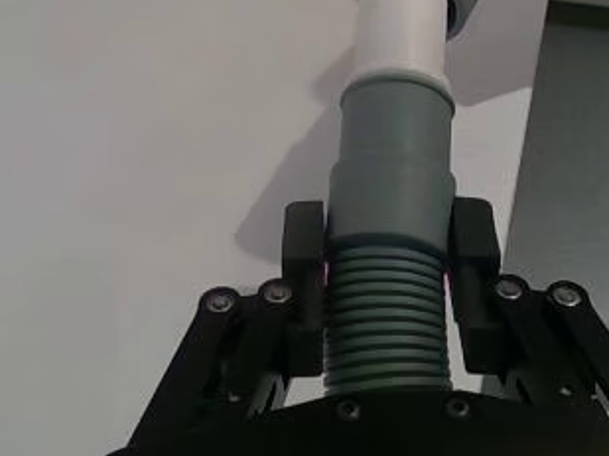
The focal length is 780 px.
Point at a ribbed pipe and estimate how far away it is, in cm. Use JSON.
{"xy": [385, 301], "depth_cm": 15.4}
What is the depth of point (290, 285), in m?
0.156
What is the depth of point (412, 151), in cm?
16.6
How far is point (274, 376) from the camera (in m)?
0.143
